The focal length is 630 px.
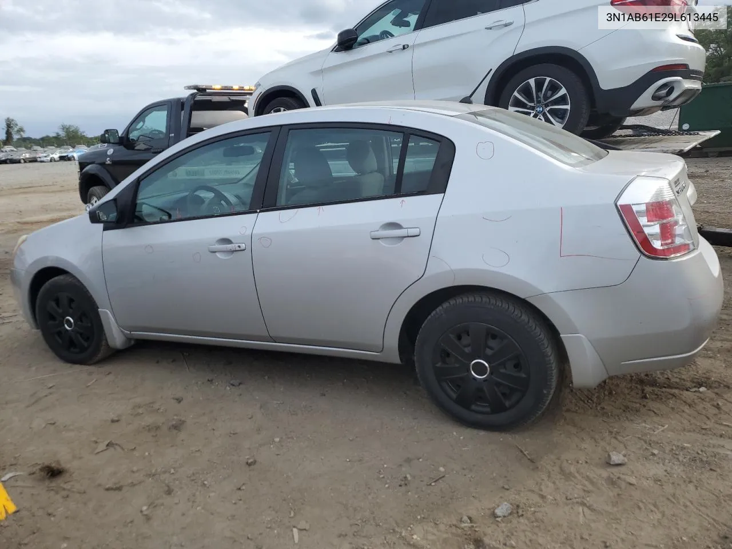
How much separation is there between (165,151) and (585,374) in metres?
2.85

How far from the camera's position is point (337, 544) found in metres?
2.50

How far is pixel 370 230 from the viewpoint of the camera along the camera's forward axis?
3148 mm

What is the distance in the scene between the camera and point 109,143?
9.37 metres

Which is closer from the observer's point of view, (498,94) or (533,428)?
(533,428)

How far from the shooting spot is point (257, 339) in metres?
3.72

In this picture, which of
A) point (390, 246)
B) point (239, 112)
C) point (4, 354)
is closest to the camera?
point (390, 246)

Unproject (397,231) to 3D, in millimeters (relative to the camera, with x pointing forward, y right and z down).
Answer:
(3082, 154, -207)

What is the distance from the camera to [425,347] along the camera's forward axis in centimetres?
313

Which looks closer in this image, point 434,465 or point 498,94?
point 434,465

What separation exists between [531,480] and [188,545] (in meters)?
1.47

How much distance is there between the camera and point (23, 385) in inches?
166

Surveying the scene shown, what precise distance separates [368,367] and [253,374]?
29.4 inches

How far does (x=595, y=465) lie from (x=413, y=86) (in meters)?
4.41

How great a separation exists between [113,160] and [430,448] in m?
7.73

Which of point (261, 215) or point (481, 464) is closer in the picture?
point (481, 464)

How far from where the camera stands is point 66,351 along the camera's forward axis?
176 inches

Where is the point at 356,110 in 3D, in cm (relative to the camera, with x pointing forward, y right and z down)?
(347, -5, -90)

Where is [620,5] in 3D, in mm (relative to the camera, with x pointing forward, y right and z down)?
(5113, 2050, -2170)

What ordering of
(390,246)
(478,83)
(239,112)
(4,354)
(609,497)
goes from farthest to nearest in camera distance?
(239,112), (478,83), (4,354), (390,246), (609,497)

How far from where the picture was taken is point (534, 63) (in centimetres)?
566

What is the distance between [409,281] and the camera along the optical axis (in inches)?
121

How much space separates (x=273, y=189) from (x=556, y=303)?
1.67 m
